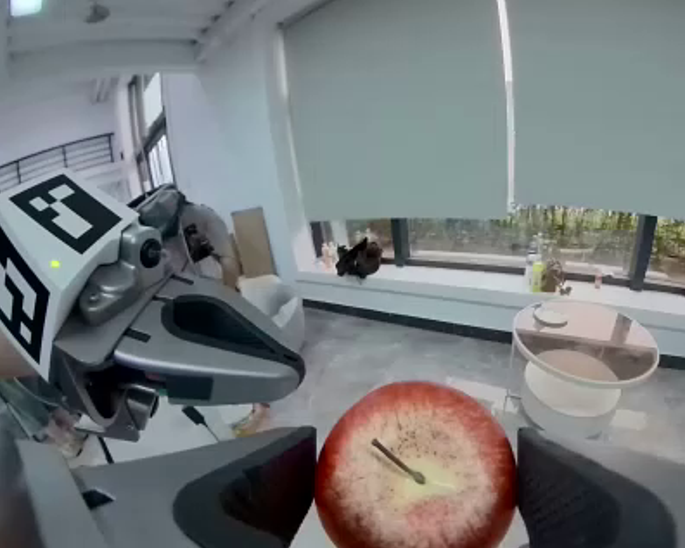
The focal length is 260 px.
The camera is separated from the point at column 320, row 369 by 173.7 cm.
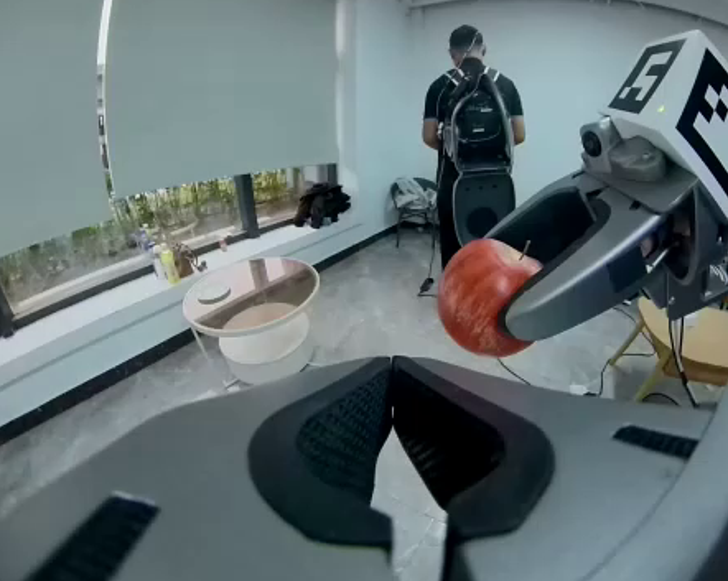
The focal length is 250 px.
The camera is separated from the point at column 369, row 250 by 253.5 cm.
